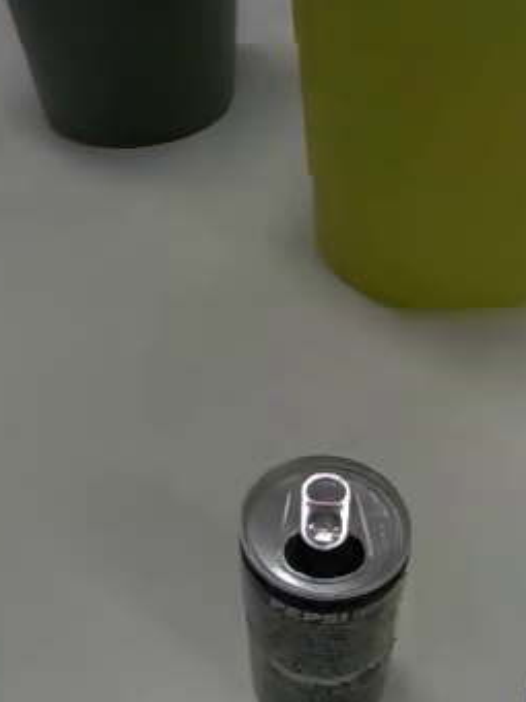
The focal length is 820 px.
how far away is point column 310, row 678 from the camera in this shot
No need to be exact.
approx. 26 cm
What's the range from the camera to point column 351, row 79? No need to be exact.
approx. 40 cm
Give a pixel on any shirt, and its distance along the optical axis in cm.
shirt not visible
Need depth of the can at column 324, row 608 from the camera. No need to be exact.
approx. 22 cm
